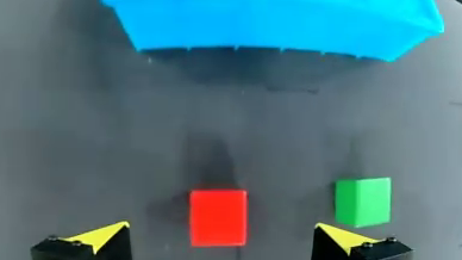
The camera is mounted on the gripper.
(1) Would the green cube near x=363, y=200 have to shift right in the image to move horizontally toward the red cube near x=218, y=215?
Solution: no
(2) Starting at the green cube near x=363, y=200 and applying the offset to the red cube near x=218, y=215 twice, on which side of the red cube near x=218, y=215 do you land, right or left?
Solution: left
